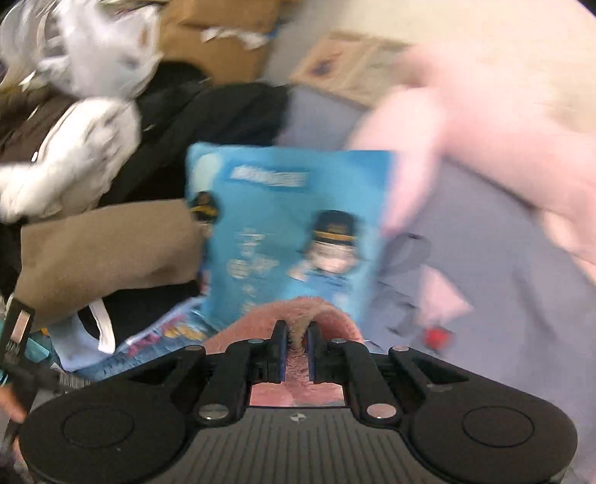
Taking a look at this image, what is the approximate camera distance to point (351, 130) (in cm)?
66.6

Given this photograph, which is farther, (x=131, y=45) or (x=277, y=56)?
(x=277, y=56)

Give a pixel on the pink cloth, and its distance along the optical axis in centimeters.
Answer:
[509, 156], 38.3 centimeters

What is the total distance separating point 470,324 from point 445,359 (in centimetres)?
8.4

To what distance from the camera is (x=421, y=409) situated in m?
0.052

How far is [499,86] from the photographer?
1.257 ft

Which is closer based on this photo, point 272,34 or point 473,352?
point 473,352

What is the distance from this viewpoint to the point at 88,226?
0.392 m

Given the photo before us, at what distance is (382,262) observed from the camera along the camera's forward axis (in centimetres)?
58.0

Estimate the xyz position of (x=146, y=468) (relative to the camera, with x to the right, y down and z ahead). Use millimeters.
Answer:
(-28, 40, 34)

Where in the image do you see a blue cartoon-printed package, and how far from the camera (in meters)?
(291,233), 0.491 meters

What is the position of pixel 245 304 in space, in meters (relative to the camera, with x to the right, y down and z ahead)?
(-0.097, 0.114, 0.510)

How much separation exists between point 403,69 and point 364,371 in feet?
2.124

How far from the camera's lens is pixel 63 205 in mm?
430

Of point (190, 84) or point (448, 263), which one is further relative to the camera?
point (190, 84)

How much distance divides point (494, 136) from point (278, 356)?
0.516 m

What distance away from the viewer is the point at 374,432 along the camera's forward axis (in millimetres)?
49

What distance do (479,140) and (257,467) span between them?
21.60 inches

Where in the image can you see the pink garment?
(298, 309)

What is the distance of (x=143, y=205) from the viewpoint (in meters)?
0.443
